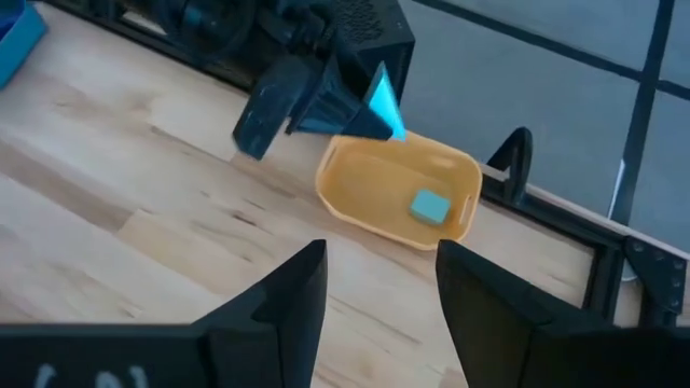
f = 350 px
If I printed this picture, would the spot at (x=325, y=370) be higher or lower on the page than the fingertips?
Lower

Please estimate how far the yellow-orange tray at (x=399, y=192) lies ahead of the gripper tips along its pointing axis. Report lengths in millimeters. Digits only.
280

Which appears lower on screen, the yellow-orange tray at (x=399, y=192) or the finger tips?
The finger tips

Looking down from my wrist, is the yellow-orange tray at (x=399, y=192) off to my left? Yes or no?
No

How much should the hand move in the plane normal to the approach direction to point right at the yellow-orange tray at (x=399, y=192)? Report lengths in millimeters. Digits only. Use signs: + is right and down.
44, 80

